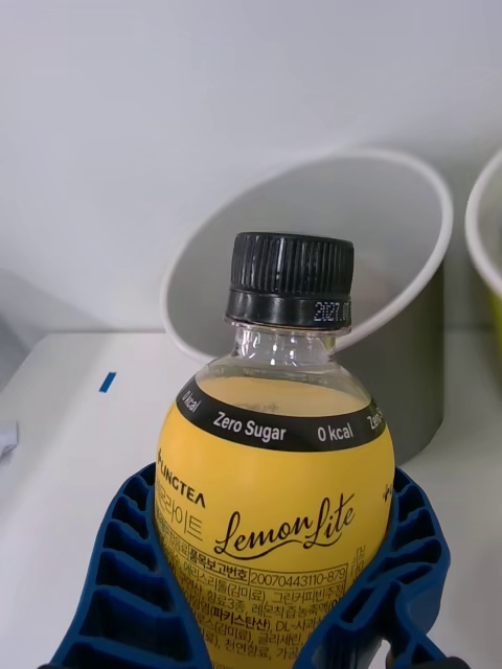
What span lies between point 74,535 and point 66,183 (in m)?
0.412

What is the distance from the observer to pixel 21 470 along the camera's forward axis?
59.7cm

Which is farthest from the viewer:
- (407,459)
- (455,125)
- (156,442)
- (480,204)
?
(156,442)

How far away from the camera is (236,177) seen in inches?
14.16

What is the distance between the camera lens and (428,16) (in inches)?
8.97

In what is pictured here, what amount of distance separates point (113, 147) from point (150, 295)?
0.742ft

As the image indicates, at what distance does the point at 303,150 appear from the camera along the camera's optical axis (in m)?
0.315

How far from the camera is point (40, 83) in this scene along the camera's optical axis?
0.348 m

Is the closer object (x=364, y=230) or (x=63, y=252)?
(x=364, y=230)

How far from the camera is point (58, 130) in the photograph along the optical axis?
15.05 inches

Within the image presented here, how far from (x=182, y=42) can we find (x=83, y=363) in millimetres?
539

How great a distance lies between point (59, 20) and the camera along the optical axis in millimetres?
303

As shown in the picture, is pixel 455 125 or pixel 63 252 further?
pixel 63 252

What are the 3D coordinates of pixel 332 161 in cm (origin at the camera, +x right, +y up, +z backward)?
(6.3, 13.3, -31.1)

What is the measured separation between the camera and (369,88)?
0.266 meters

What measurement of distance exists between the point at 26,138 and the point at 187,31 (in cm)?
21.8

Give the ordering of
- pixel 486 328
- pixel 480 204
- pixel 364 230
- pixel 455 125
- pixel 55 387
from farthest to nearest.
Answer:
pixel 55 387, pixel 486 328, pixel 364 230, pixel 455 125, pixel 480 204

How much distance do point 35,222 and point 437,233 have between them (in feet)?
1.525

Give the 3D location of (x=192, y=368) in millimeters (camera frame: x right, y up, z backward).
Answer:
(-81, -47, -588)

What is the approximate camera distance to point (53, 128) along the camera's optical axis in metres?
0.382

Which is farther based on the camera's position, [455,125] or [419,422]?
[419,422]

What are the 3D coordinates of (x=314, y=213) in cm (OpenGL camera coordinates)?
(5.4, 10.2, -34.2)

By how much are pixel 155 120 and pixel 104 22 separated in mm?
71
